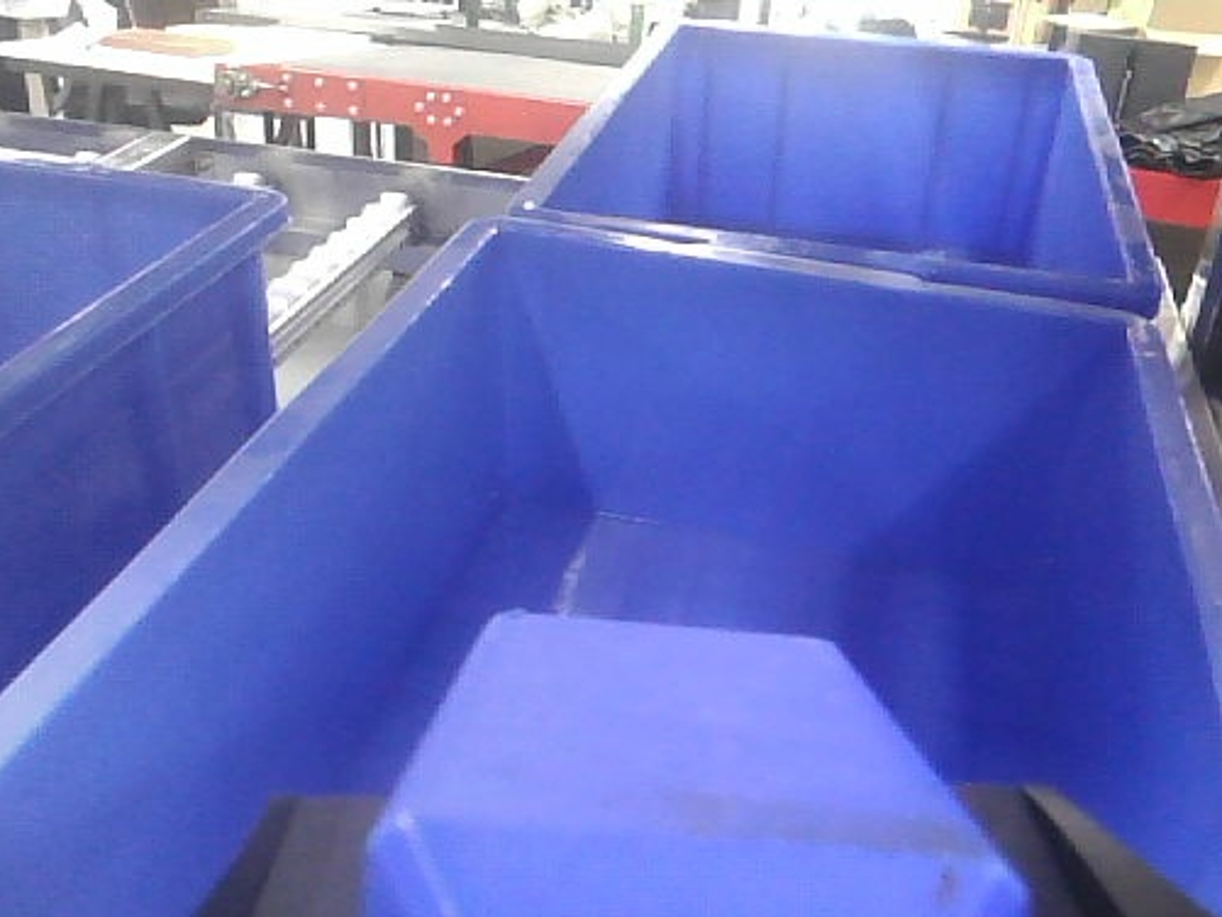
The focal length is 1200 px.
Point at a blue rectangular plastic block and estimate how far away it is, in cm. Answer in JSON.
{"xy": [959, 164], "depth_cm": 104.5}
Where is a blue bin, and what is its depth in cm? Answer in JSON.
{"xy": [76, 367], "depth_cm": 50.3}
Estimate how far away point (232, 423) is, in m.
0.655
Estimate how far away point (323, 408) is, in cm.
46.6
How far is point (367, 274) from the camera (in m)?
0.893
